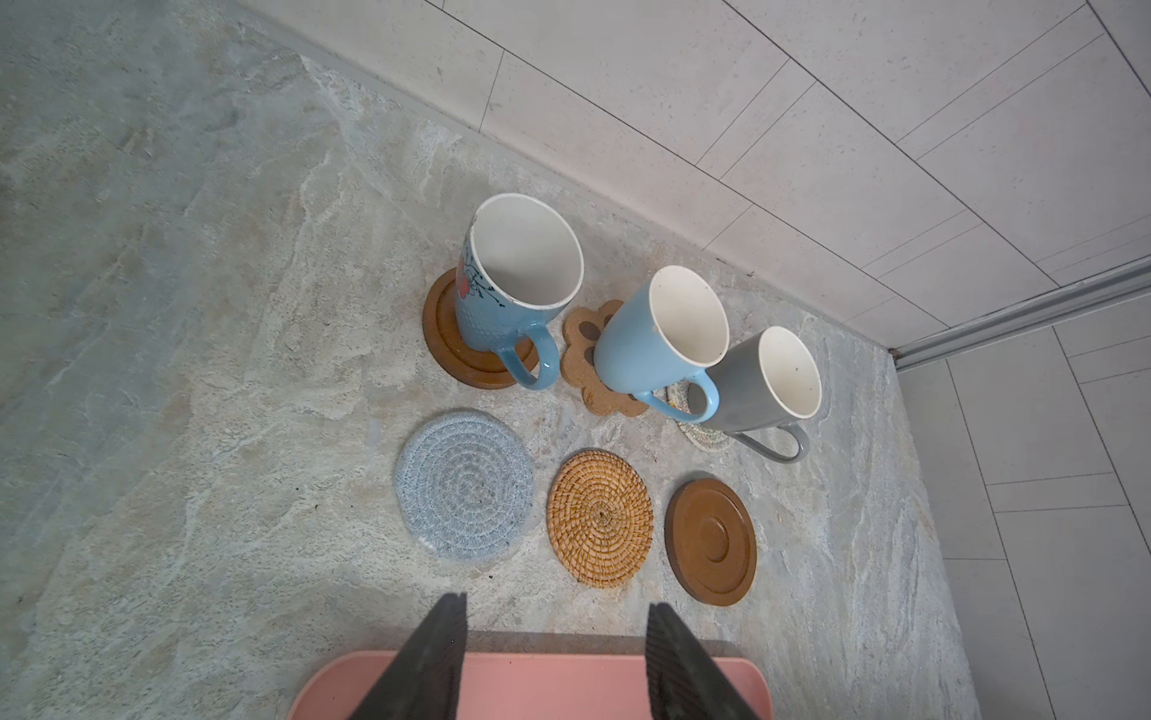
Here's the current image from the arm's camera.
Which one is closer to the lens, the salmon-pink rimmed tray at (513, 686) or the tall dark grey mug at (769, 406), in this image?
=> the salmon-pink rimmed tray
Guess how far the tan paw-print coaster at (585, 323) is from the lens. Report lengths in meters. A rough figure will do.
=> 0.41 meters
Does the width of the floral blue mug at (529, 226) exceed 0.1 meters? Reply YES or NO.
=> NO
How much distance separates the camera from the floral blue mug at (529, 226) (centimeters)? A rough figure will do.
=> 30 centimeters
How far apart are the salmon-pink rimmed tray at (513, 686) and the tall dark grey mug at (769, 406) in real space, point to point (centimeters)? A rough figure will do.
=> 29 centimeters
